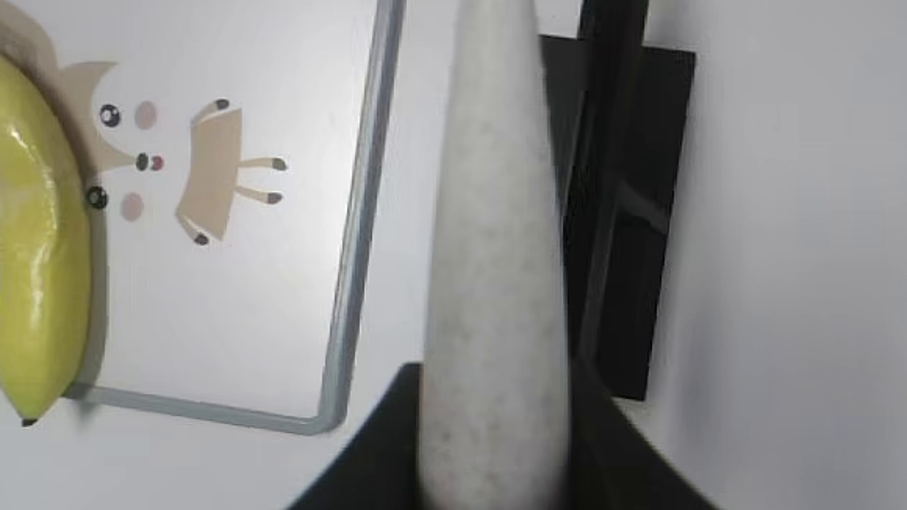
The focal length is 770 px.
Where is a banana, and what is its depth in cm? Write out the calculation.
Location: (43, 219)
Edge pixels: (45, 102), (45, 410)
Span in pixels = 410 - 102 = 308 px
Physical span ≈ 13.4 cm
Depth = focal length * physical span / span in pixels = 770 * 13.4 / 308 = 33.5 cm
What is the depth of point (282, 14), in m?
0.35
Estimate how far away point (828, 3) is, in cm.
32.9
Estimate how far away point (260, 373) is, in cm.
34.9
